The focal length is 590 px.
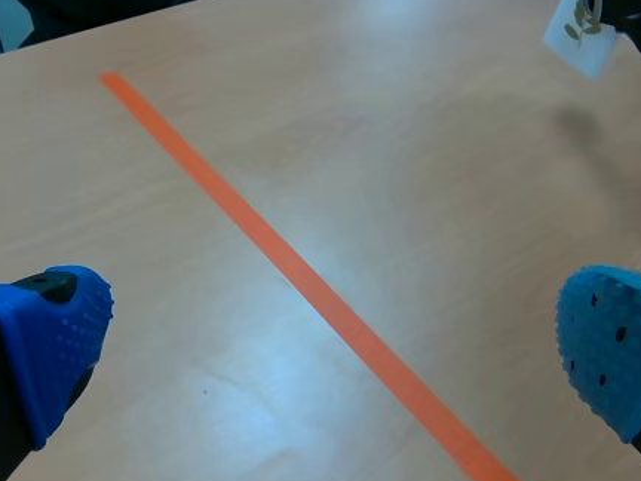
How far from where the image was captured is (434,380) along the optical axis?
345 mm

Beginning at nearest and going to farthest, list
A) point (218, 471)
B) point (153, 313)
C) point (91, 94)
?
point (218, 471) < point (153, 313) < point (91, 94)

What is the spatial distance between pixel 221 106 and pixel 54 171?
153mm

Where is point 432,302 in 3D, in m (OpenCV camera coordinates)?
(0.073, 0.041, 0.386)

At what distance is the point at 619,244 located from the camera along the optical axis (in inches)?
17.20

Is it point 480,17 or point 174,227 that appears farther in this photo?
point 480,17

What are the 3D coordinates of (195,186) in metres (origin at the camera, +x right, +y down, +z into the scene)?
(-0.096, -0.041, 0.443)

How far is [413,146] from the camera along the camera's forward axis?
19.54 inches

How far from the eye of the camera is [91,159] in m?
0.455

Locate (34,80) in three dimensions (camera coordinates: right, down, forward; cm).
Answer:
(-26.0, -14.6, 52.2)

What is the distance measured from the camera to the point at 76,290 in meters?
0.097

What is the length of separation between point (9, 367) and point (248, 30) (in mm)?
574

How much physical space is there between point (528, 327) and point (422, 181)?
5.70 inches

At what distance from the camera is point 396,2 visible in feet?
2.211

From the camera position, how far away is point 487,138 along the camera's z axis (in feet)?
1.677

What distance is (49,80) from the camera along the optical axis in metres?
0.523

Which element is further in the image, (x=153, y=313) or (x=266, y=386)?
(x=153, y=313)

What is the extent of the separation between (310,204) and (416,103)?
0.553 feet

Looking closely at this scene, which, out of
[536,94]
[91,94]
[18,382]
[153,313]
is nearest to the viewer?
[18,382]

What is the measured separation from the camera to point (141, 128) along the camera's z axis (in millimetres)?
486

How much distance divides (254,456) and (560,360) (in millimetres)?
195

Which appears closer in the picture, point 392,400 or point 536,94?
point 392,400

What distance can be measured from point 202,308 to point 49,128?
232 mm
